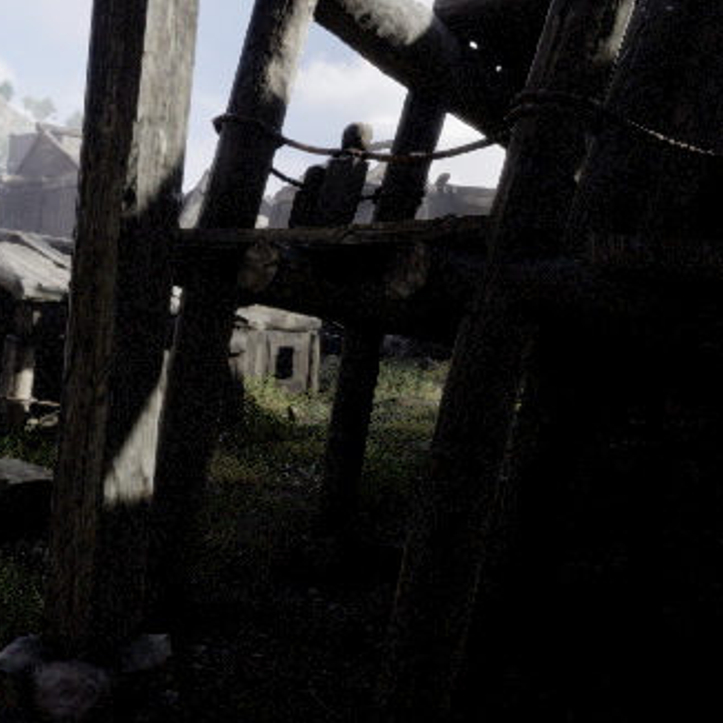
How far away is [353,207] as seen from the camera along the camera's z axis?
4.72 metres

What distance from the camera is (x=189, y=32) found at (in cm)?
292

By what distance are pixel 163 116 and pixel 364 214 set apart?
102ft

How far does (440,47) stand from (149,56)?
4548 mm

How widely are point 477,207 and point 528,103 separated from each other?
89.2 feet

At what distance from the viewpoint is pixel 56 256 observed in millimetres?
12358

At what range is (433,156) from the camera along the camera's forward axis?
4374mm

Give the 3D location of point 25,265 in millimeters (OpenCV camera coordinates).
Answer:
(-5362, -1482, 11217)

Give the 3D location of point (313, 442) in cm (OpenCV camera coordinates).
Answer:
(-92, 153, 1287)

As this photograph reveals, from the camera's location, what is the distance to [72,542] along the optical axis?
2.78m

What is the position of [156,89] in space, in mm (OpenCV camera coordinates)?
(-801, -1034, 2788)

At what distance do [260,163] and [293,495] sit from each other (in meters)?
5.71

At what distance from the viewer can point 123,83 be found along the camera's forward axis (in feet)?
9.02

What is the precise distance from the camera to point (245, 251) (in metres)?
4.93

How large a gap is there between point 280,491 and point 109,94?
7766 millimetres

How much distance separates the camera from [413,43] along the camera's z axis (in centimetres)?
634

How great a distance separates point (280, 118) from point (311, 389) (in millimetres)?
14486

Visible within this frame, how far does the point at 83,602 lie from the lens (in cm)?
275
